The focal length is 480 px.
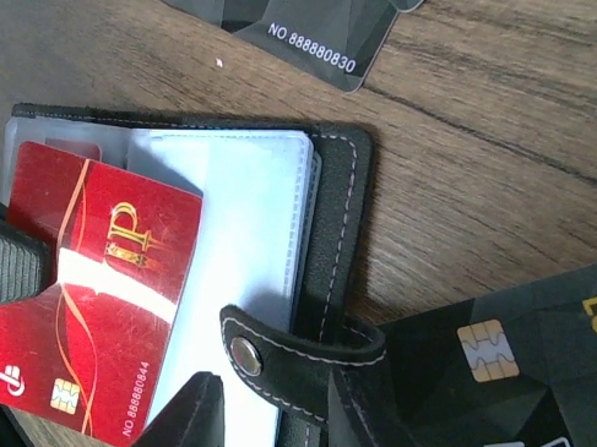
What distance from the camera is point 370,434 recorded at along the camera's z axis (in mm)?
68

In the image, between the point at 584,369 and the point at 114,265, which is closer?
the point at 584,369

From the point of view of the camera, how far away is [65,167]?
126 mm

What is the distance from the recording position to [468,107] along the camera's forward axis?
0.314 feet

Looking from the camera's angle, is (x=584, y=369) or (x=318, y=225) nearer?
(x=584, y=369)

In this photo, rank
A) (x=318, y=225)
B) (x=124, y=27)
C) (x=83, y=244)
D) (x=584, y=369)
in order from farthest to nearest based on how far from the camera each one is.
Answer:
1. (x=124, y=27)
2. (x=83, y=244)
3. (x=318, y=225)
4. (x=584, y=369)

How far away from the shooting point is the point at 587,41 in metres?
0.09

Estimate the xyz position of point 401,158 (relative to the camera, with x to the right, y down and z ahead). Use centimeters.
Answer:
(2.2, -1.4, 10.3)

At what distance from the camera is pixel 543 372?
0.09 m

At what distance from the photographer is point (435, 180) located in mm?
99

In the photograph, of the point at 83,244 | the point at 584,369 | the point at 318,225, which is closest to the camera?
the point at 584,369

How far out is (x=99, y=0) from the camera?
0.16 m

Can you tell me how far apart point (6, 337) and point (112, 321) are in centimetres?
3.6

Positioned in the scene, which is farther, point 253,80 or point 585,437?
point 253,80

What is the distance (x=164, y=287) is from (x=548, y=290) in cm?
9.2

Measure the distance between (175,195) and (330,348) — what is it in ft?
0.19

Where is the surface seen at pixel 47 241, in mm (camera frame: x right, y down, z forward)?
(-71, 5, 131)

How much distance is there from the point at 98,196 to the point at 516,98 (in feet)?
0.34

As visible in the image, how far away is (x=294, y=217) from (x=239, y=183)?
0.061 ft

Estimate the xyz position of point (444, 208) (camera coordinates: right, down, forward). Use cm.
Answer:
(2.9, -0.3, 9.9)

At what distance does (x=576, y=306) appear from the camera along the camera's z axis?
8.6cm

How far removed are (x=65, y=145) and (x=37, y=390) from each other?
3.06 inches

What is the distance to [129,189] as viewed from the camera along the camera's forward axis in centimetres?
12.6
